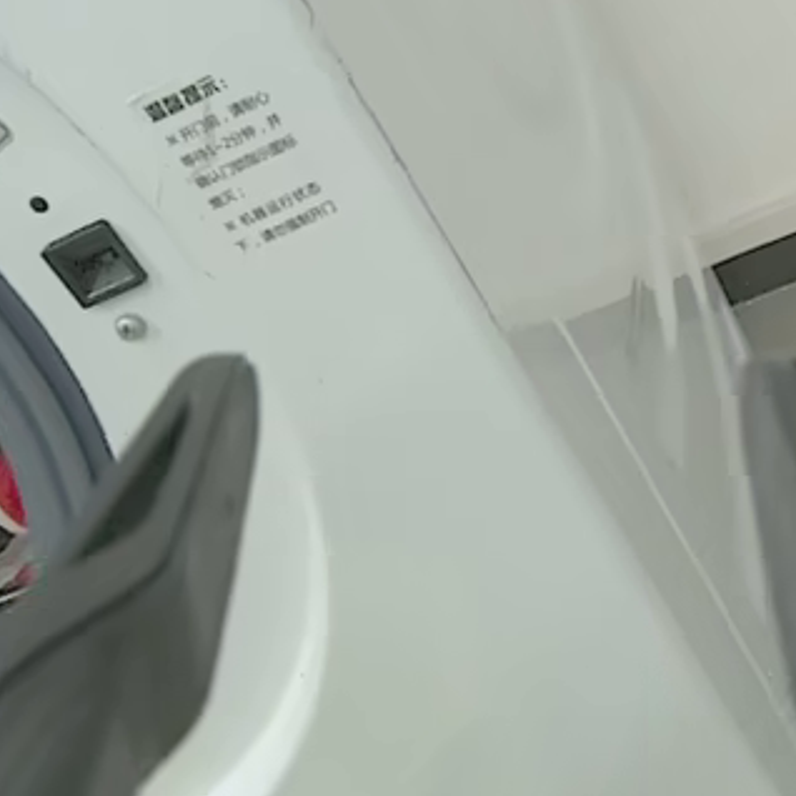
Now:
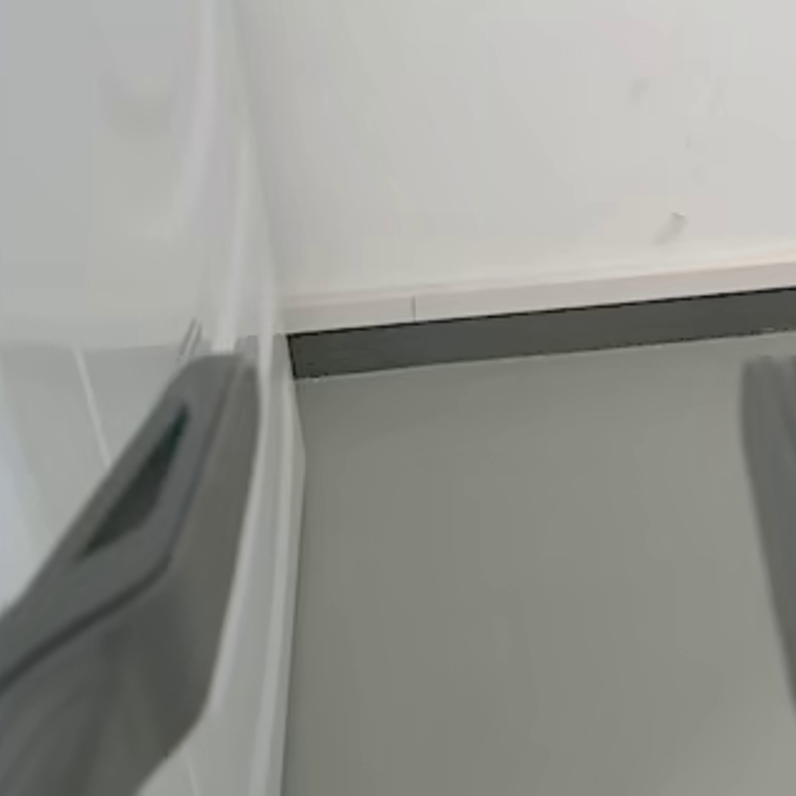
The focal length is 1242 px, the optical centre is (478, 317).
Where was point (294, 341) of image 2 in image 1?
[720, 270]
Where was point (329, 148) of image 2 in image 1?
[699, 77]
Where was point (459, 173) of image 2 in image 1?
out of view
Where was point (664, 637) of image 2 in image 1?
out of view
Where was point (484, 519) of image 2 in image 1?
out of view
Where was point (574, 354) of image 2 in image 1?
out of view
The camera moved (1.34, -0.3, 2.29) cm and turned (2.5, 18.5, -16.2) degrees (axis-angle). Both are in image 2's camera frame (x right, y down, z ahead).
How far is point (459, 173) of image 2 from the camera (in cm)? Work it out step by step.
Match in image 1: out of view, so can't triangulate
Depth by eye ~ 95.6 cm
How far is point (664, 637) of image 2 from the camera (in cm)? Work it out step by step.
Match in image 1: out of view, so can't triangulate
Depth by eye ~ 77.2 cm
